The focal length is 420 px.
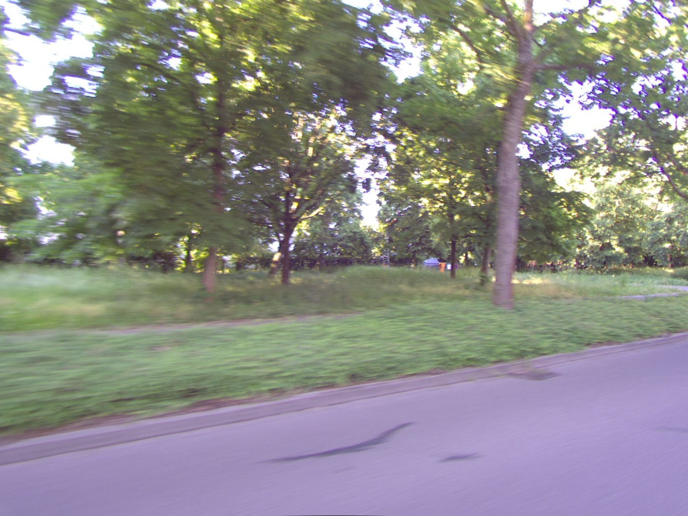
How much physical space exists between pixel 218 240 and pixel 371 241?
2405cm

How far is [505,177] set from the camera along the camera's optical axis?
353 inches

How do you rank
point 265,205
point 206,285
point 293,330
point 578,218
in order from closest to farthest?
point 293,330
point 206,285
point 578,218
point 265,205

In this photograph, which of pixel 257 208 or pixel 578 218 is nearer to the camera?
pixel 578 218

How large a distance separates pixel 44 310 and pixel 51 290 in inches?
96.1

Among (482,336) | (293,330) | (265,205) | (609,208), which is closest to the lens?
(293,330)

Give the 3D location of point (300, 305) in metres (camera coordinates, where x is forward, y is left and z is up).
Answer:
(11.65, 1.19, -1.25)

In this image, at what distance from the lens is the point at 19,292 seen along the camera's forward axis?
1037 centimetres

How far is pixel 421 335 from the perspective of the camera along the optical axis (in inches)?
262

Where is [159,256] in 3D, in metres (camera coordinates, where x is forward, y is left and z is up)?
(32.51, 14.29, 0.08)

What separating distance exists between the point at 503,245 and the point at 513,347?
2.60 m

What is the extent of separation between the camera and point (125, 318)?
9.07 meters

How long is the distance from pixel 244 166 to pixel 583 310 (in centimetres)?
960

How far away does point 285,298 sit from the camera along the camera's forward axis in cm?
1275

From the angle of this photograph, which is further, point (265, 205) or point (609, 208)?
point (609, 208)

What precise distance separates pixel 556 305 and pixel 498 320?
2.65 metres

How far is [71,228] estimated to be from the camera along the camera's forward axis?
1010 cm

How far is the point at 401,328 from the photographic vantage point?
274 inches

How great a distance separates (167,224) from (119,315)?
2159 millimetres

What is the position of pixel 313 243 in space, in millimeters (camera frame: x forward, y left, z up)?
(30576, 2236, 986)

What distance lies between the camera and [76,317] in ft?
28.2

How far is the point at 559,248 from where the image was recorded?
59.9ft

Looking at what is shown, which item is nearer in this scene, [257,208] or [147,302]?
[147,302]
